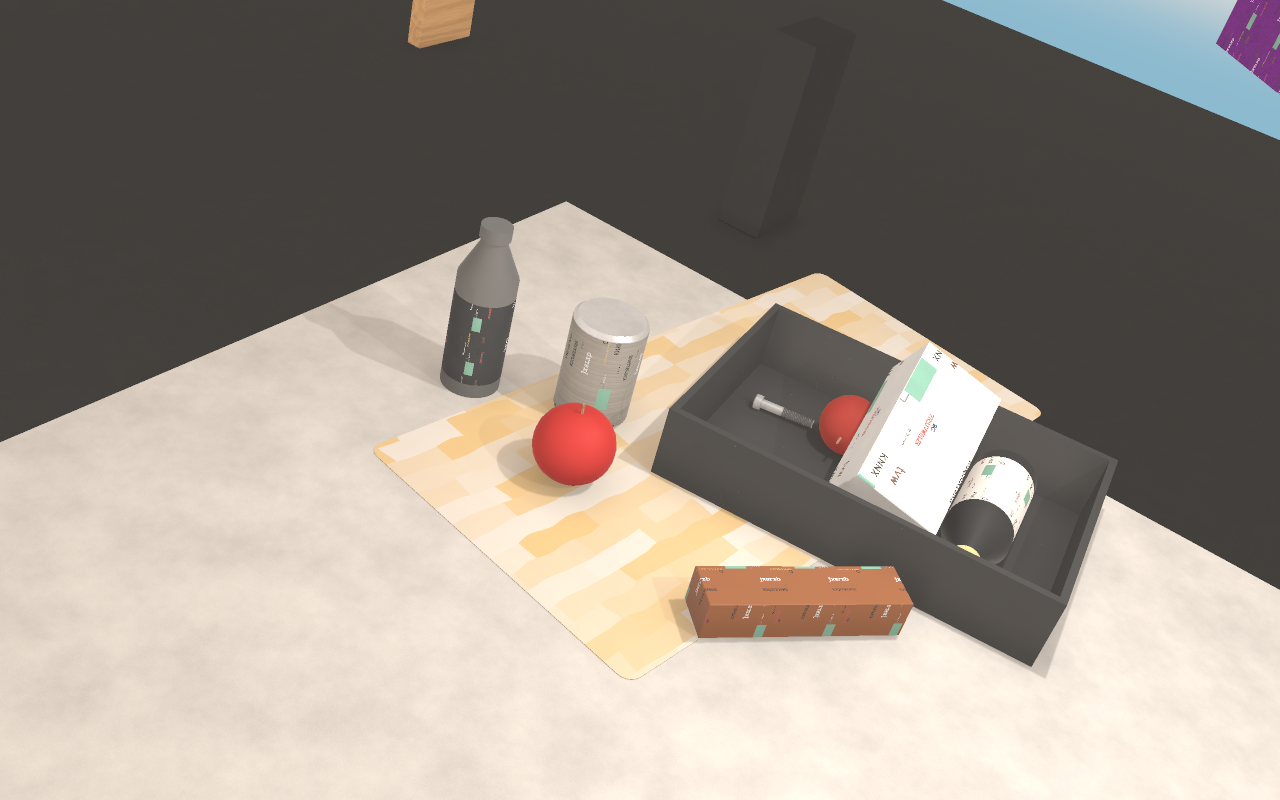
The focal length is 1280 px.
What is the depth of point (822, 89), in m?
3.15
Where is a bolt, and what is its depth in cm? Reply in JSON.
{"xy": [780, 411], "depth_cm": 131.8}
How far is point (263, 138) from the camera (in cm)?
313.7
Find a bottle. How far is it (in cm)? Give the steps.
Pixel: (991, 505)
Edge pixels: (962, 487), (1023, 517)
Apparent span = sqrt((1023 - 962)^2 + (517 - 487)^2) = 68 px
Actual span ≈ 6.1 cm
Depth = focal length * actual span / apparent span = 1280 * 6.1 / 68 = 114.8 cm
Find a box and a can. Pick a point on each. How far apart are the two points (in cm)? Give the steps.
Box: at (918, 438), depth ≈ 116.4 cm
Can: at (603, 357), depth ≈ 118.9 cm
Gap across the image ≈ 29.6 cm
Depth gap = 118.9 - 116.4 = 2.5 cm
Straight-line distance = sqrt(gap across the image^2 + depth gap^2) = sqrt(29.6^2 + 2.5^2) = 29.7 cm
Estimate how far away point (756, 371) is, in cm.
138.8
